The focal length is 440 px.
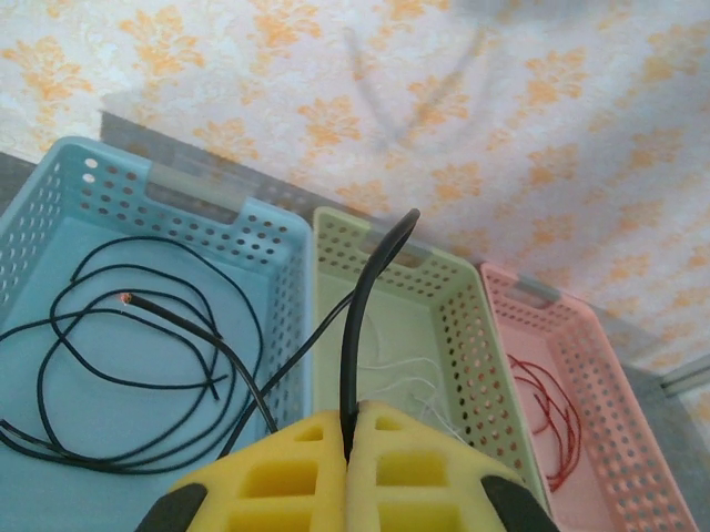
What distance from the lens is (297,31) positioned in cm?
32.4

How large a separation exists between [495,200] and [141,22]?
354 millimetres

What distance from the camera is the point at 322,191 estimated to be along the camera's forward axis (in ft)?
1.439

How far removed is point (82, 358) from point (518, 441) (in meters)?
0.358

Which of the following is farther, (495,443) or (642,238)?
(642,238)

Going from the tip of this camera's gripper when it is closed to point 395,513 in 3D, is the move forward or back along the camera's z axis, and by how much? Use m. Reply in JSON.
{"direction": "back", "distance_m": 0.037}

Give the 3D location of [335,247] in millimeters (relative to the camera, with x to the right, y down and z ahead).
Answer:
(-15, -21, 466)

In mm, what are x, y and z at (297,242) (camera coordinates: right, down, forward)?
(-48, -23, 407)

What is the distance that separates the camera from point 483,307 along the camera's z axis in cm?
47.4

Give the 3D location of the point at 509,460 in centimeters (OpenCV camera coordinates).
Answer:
(14.2, 17.2, 38.6)

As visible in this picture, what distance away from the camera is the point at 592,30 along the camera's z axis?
331mm

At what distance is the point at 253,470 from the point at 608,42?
1.328 ft

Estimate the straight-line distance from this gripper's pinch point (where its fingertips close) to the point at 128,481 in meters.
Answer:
0.264

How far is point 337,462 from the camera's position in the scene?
0.068m

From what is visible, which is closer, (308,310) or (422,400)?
(308,310)

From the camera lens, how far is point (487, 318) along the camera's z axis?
0.463 m

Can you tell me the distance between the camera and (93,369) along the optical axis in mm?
302

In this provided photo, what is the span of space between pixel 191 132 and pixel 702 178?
0.509 metres

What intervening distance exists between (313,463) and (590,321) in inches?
24.52

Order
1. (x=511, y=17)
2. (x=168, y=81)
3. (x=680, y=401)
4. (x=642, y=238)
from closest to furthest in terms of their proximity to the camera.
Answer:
(x=511, y=17)
(x=168, y=81)
(x=642, y=238)
(x=680, y=401)

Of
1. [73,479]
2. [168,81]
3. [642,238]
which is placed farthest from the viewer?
[642,238]

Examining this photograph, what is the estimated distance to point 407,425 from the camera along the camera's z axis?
0.262ft

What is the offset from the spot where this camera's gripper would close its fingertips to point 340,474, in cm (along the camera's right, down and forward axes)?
(-0.3, -0.4, -2.9)

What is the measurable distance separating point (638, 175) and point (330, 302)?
0.342 meters

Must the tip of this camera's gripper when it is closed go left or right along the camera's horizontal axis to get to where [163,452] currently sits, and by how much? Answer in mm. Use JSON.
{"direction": "left", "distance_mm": 132}

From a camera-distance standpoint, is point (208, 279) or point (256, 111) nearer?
point (256, 111)

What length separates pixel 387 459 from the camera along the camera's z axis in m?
0.070
